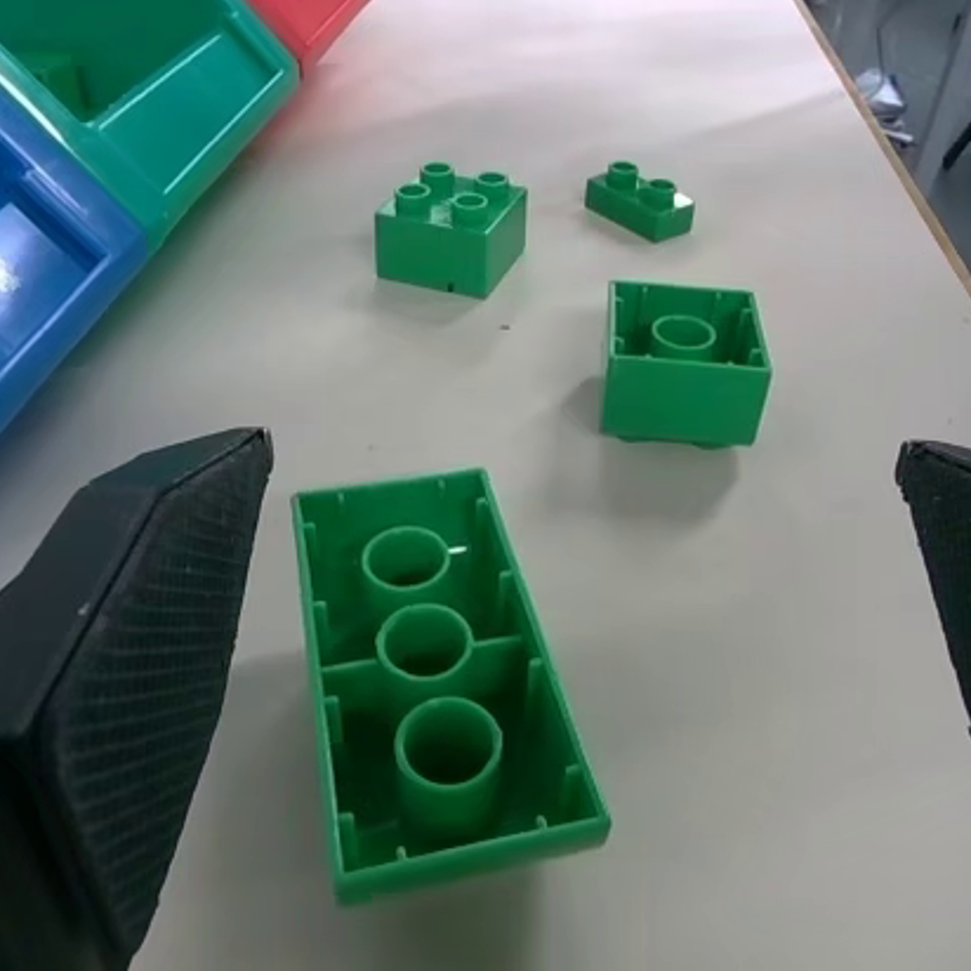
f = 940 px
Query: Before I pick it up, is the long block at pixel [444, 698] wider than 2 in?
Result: no
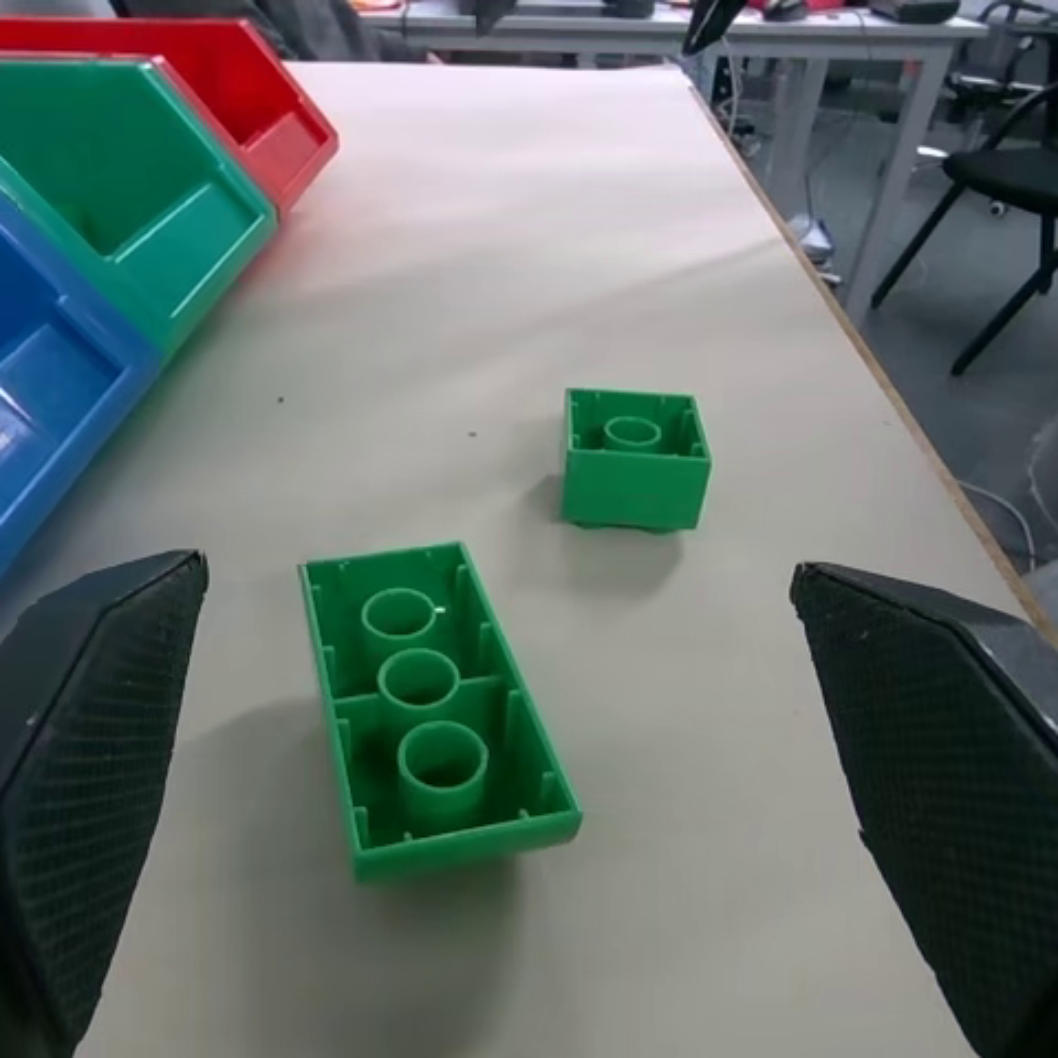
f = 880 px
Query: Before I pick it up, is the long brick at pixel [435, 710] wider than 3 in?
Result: no
